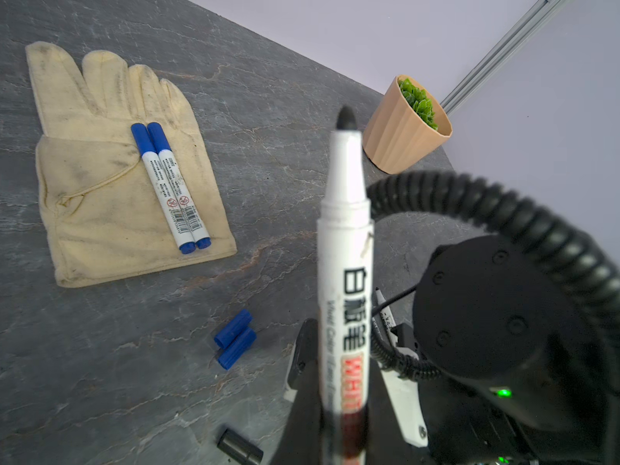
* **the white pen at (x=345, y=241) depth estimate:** 5.4 centimetres
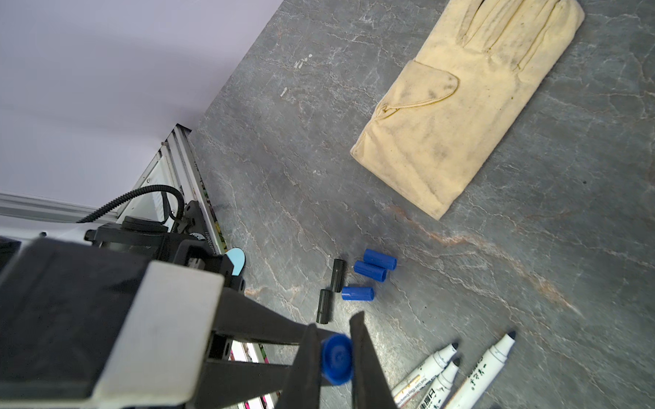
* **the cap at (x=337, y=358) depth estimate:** 8.2 centimetres
